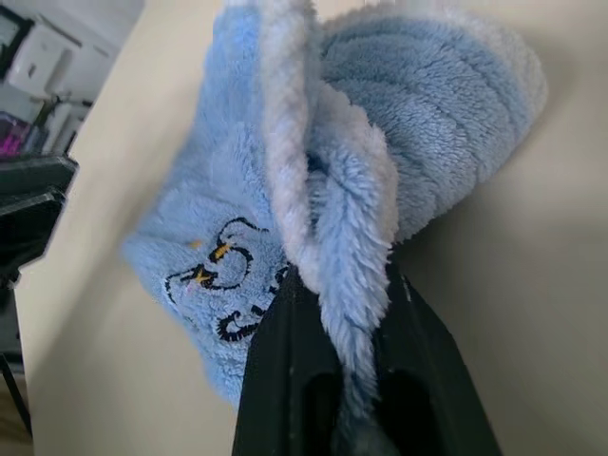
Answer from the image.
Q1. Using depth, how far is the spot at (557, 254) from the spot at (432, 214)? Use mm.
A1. About 27 mm apart.

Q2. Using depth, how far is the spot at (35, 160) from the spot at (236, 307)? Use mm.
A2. About 86 mm apart.

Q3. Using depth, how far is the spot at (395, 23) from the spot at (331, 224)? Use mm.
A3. About 64 mm apart.

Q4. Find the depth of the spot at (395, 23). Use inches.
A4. About 3.7 in from the camera.

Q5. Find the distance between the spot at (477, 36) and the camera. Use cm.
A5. Depth: 8.4 cm.

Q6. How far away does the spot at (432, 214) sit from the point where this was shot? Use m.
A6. Its depth is about 0.086 m.

